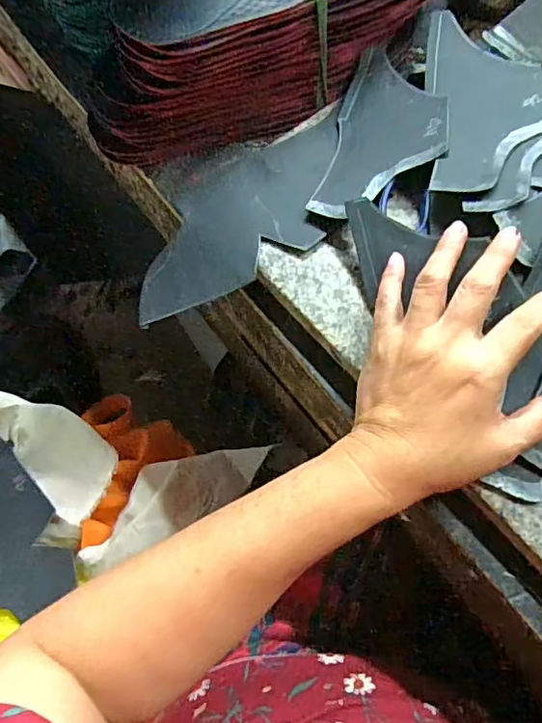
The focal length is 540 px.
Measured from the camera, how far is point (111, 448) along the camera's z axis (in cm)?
54.6

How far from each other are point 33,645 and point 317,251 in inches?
11.27

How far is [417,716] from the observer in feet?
1.144

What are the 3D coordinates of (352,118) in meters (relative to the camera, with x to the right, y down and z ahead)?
(0.061, -0.183, 0.405)

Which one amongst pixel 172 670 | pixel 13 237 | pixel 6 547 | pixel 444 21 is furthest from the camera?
pixel 13 237

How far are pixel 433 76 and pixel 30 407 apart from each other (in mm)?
446

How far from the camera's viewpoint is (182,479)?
1.788 ft

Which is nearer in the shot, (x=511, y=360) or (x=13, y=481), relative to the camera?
(x=511, y=360)

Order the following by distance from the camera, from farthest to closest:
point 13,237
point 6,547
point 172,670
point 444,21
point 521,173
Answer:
1. point 13,237
2. point 6,547
3. point 444,21
4. point 521,173
5. point 172,670

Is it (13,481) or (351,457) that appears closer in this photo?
(351,457)

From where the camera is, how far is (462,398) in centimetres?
28.3

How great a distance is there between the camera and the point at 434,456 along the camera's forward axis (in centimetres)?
28.4

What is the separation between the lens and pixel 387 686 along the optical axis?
0.371m

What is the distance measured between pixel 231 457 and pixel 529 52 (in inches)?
18.03

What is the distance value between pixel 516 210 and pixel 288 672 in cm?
34.4

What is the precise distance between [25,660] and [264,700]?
164 millimetres

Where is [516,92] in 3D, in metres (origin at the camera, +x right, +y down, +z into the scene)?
(0.170, -0.186, 0.371)

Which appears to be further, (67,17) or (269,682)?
(67,17)

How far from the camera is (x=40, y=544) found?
0.501 metres

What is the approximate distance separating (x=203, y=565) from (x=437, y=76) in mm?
367

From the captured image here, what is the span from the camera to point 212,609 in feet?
0.929

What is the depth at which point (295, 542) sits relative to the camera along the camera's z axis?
11.38 inches

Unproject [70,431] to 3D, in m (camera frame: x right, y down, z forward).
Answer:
(-0.198, 0.069, 0.531)
